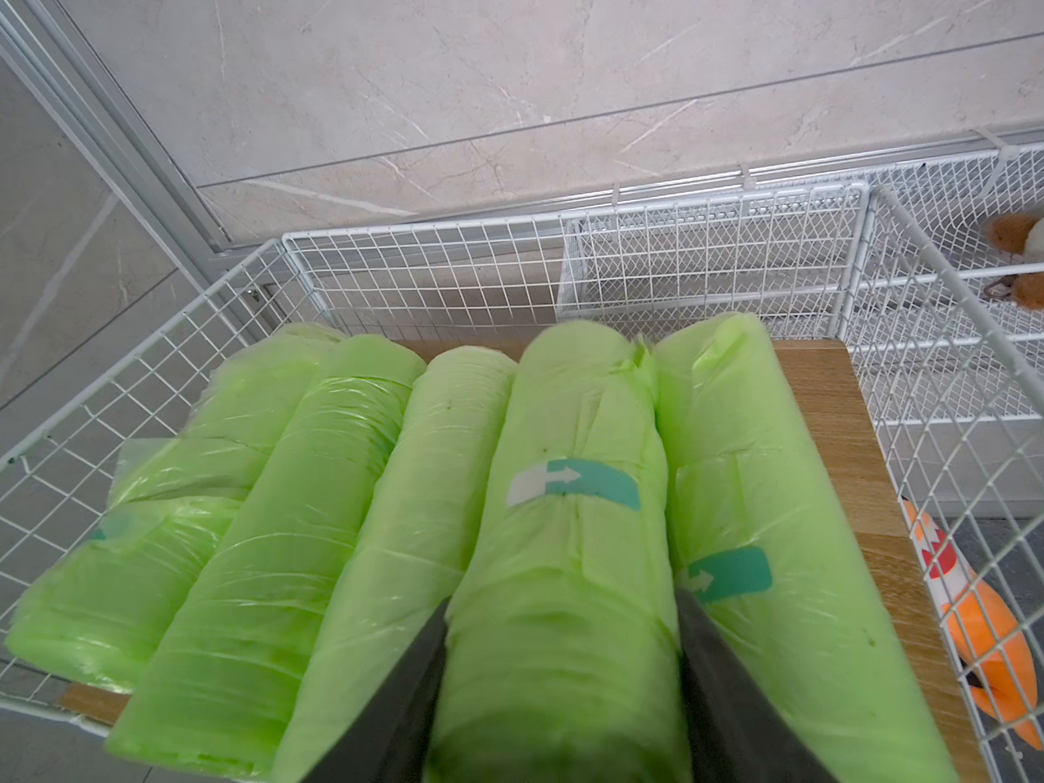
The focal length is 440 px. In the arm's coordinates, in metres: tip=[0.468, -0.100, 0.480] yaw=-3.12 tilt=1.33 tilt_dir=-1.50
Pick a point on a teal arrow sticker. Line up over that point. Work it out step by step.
Teal arrow sticker: pixel (560, 477)
Where the gripper would land: (565, 622)
Gap right in the picture ≈ 0.002 m
Gap up in the picture ≈ 0.019 m
Picture right, in the arm's axes = (cos(yaw), sin(yaw)) = (cos(-3.12), sin(-3.12)) = (-1.000, -0.022)
Picture up, in the arm's axes = (-sin(yaw), cos(yaw)) = (0.022, -1.000)
Move = gap right · picture right + gap up · picture up = 0.002 · (-1.000, -0.022) + 0.019 · (0.022, -1.000) = (-0.002, -0.019) m
Target = tip + move = (0.468, -0.100) + (-0.002, -0.019) = (0.466, -0.119) m
Distance to move = √((-0.002)² + (-0.019)²) = 0.019 m
Already lined up (within 0.02 m)? 0.019 < 0.02, so yes
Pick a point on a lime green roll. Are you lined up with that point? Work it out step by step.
Lime green roll: pixel (768, 561)
Where the gripper would land: (565, 622)
Gap right in the picture ≈ 0.046 m
Gap up in the picture ≈ 0.009 m
Picture right, in the arm's axes = (cos(yaw), sin(yaw)) = (cos(-3.12), sin(-3.12)) = (-1.000, -0.022)
Picture up, in the arm's axes = (-sin(yaw), cos(yaw)) = (0.022, -1.000)
Move = gap right · picture right + gap up · picture up = 0.046 · (-1.000, -0.022) + 0.009 · (0.022, -1.000) = (-0.046, -0.010) m
Target = tip + move = (0.468, -0.100) + (-0.046, -0.010) = (0.422, -0.110) m
Distance to move = √((-0.046)² + (-0.010)²) = 0.047 m
Lined up (within 0.02 m)? 0.047 ≥ 0.02, so no
